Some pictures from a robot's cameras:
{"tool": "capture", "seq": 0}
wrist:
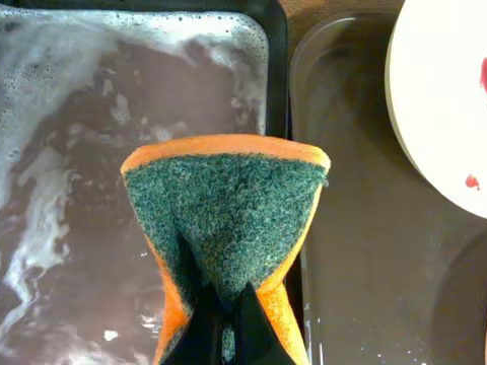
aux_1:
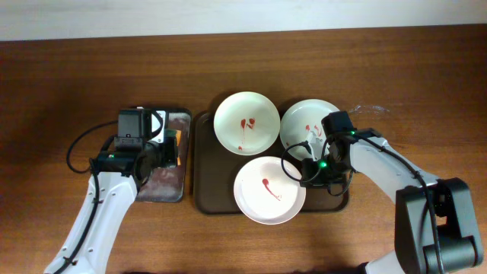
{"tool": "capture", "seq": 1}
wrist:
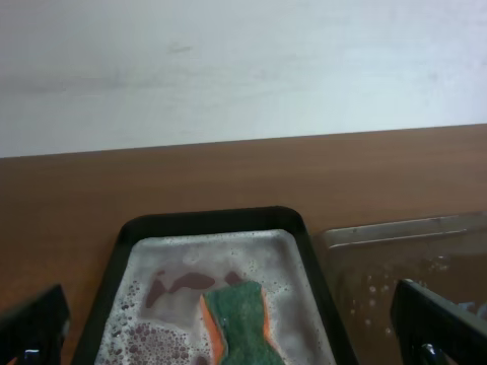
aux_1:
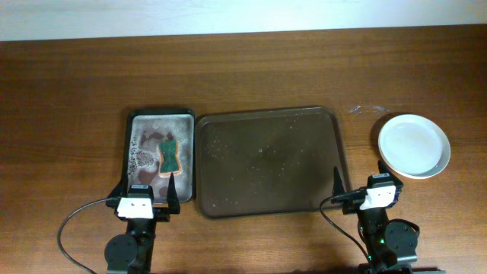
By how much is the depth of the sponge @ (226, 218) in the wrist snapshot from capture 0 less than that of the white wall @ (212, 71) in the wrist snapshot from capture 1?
480 millimetres
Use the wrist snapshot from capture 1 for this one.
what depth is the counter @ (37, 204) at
roughly 461 millimetres
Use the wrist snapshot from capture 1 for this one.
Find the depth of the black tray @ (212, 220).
roughly 363 millimetres
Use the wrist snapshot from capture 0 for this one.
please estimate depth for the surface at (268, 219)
roughly 91 millimetres
